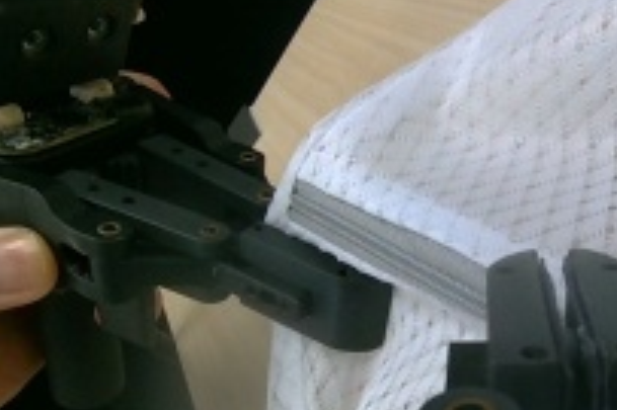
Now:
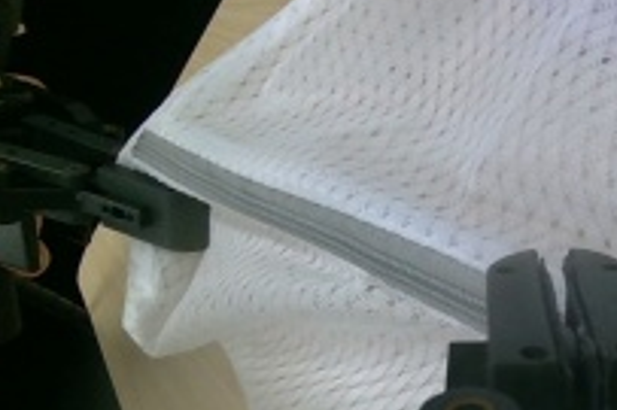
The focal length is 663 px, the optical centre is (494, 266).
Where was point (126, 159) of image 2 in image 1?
[279, 221]
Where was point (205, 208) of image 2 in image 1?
[386, 294]
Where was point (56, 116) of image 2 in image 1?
[173, 137]
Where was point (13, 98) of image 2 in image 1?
[129, 115]
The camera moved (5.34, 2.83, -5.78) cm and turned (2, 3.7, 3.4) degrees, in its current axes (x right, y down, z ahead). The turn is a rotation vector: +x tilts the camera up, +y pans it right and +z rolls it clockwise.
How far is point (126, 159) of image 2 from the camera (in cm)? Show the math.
Match in image 1: (279, 221)
Lens distortion: small
Corrected for the turn = (279, 221) rotated by (-2, -3.7, -3.4) degrees = (229, 258)
Parallax in x = 229 - 126 = 103 px
Pixels from centre = 229 - 494 = -265 px
Depth = (focal length * move right - pixels from centre * move ahead) / parallax = (663 * 5.34 - (-265) * (-5.78)) / 103 = (3540.42 - 1531.7) / 103 = 2008.72 / 103 = 19.5 cm
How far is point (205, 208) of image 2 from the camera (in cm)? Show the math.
Match in image 1: (386, 294)
Lens distortion: small
Corrected for the turn = (386, 294) rotated by (-2, -3.7, -3.4) degrees = (344, 325)
Parallax in x = 344 - 205 = 139 px
Pixels from centre = 344 - 494 = -150 px
Depth = (focal length * move right - pixels from centre * move ahead) / parallax = (663 * 5.34 - (-150) * (-5.78)) / 139 = (3540.42 - 867) / 139 = 2673.42 / 139 = 19.2 cm
